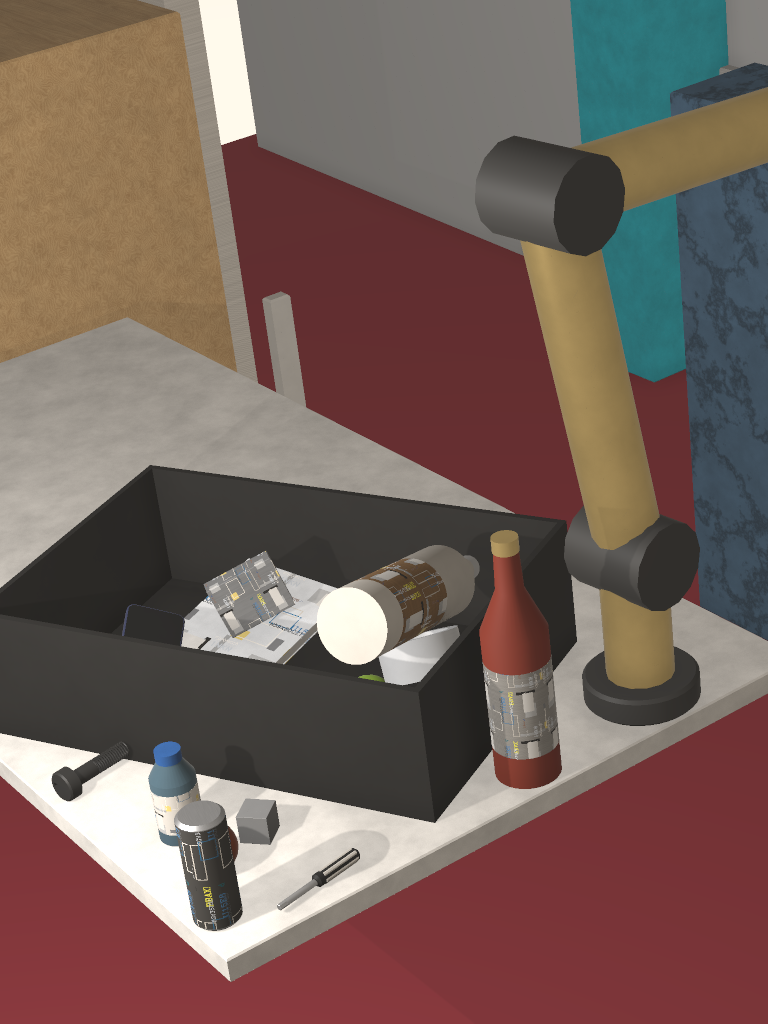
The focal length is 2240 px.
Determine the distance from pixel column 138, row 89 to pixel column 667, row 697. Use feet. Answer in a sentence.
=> Between pixel column 138, row 89 and pixel column 667, row 697, the distance is 6.0 feet.
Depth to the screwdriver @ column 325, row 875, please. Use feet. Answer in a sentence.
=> The screwdriver @ column 325, row 875 lies at roughly 7.8 feet from the camera.
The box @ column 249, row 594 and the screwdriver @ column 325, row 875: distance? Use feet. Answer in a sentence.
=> The direct distance between the box @ column 249, row 594 and the screwdriver @ column 325, row 875 works out to 1.6 feet.
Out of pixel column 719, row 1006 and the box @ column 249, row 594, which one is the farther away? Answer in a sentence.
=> Looking at pixel column 719, row 1006 and the box @ column 249, row 594, the one further back is pixel column 719, row 1006.
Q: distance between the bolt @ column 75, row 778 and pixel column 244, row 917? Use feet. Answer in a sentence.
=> The distance separating the bolt @ column 75, row 778 and pixel column 244, row 917 is roughly 1.1 feet.
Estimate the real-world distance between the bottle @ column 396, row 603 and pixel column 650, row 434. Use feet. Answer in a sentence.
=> The distance separating the bottle @ column 396, row 603 and pixel column 650, row 434 is roughly 9.5 feet.
